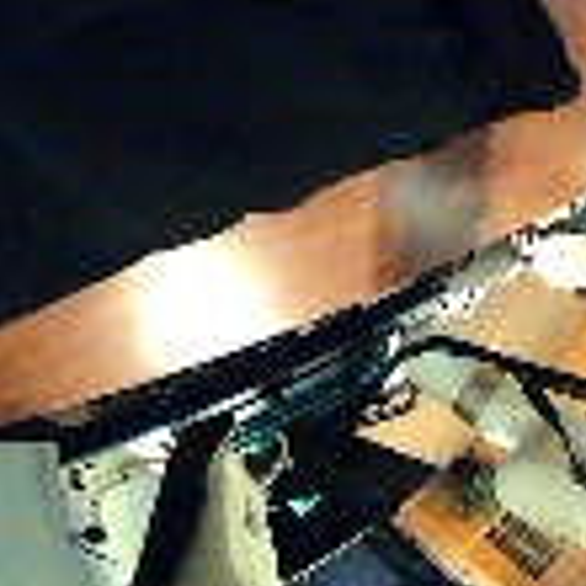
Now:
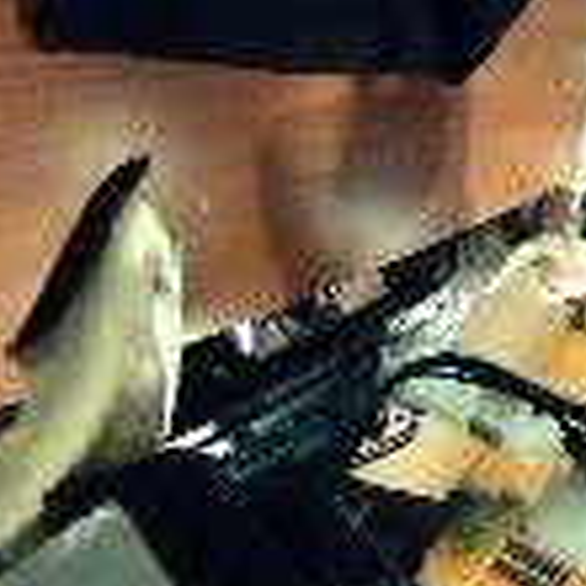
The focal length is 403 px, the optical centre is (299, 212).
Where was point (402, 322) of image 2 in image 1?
[413, 316]
